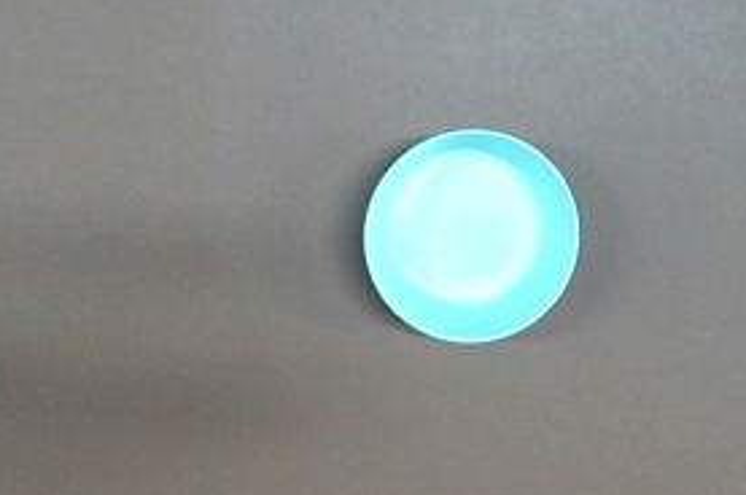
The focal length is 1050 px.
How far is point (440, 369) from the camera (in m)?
0.636
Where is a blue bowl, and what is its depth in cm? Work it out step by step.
Position in the image: (472, 243)
Endpoints: (364, 236), (577, 236)
Size in pixels = 577 − 364 = 213 px
Actual size ≈ 12.1 cm
Distance = focal length × actual size / size in pixels = 1050 × 12.1 / 213 = 59.6 cm
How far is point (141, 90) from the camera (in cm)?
60.4
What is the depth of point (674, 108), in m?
0.608
